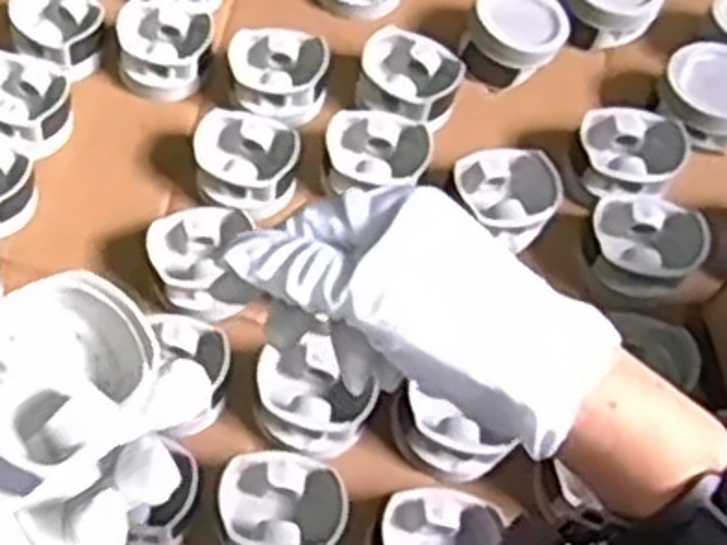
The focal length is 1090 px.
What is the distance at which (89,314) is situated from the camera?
40.7 cm

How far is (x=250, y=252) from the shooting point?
0.423 metres

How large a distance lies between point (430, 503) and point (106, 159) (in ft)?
1.140

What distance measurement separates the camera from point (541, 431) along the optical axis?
0.386m

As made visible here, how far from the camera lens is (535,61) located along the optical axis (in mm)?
877

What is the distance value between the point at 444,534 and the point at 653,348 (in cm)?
19.5

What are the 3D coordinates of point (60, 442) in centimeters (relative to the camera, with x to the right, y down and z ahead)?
(-10.6, 6.0, 37.3)

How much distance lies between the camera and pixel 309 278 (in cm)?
40.9

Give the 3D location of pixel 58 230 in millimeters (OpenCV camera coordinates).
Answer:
(-227, -31, 787)

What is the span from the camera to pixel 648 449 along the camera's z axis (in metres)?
0.391

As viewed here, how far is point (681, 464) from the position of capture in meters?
0.390

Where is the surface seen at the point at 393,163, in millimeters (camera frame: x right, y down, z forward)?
(19, -82, 829)

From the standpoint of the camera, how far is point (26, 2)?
2.760 feet

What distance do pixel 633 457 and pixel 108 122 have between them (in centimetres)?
55.6

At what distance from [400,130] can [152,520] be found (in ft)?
1.108

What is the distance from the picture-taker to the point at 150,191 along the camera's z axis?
0.808 m
